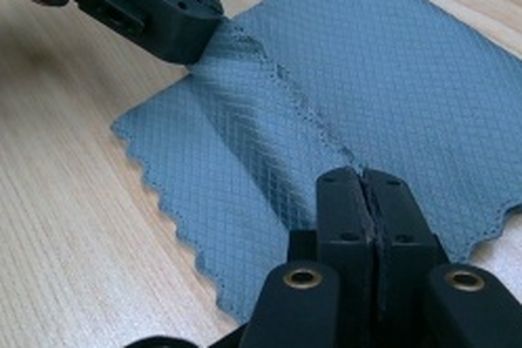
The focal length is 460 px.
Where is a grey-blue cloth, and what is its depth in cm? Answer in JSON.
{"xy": [344, 78], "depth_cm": 16.5}
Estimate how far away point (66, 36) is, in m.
0.210
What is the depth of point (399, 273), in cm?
7.6
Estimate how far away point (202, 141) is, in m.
0.159
